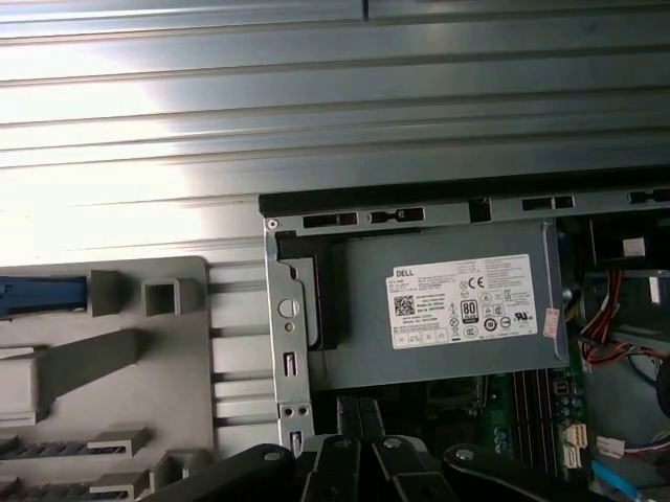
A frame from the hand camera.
From where the picture was taken, the spot at (282, 260) is about 0.202 m away.
From where the picture was taken, the spot at (254, 64) is about 0.380 m away.
From where the picture was taken, the spot at (325, 311) is about 0.204 m away.
From where the picture was taken, the spot at (335, 356) is about 0.214 m away.
From where the picture was taken, the spot at (317, 461) is about 0.101 m away.
From where the picture was taken, the spot at (513, 368) is about 0.216 m away.
The z-distance from the camera to the spot at (571, 185) is 0.211 m.
A string stretched from the spot at (513, 368) to the spot at (254, 64) would measure 0.333 m.
